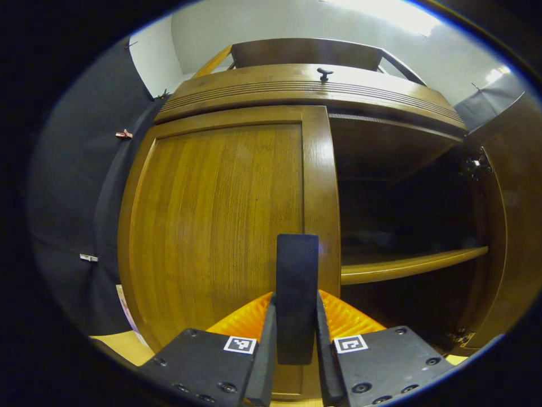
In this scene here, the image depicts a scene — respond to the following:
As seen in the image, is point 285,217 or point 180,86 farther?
point 180,86

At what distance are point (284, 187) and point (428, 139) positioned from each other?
274mm

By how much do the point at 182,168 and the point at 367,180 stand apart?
51.1cm

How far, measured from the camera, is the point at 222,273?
156 mm

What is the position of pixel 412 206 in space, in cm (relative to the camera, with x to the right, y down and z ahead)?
(37.9, 0.6, 37.9)

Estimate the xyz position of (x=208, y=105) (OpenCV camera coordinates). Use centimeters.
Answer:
(-9.8, -16.2, 22.0)

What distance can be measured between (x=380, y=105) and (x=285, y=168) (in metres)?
0.180

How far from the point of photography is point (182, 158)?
0.203 m

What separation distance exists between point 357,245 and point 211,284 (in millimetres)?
447

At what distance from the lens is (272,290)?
14.4 centimetres

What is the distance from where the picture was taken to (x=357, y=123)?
0.693ft

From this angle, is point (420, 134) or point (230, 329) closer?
point (230, 329)

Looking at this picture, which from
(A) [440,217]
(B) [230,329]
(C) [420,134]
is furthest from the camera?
(A) [440,217]

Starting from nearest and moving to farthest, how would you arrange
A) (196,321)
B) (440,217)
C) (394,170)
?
1. (196,321)
2. (440,217)
3. (394,170)

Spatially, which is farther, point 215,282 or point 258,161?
point 258,161

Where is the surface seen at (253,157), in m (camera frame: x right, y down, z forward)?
(-0.019, -0.055, 0.185)

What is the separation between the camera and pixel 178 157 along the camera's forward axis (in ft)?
0.671

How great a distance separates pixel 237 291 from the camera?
0.149m

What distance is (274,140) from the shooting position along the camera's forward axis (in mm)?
187

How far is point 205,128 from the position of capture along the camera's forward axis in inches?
8.25

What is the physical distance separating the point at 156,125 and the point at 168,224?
0.669 ft

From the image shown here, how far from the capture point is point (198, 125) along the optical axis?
212 mm
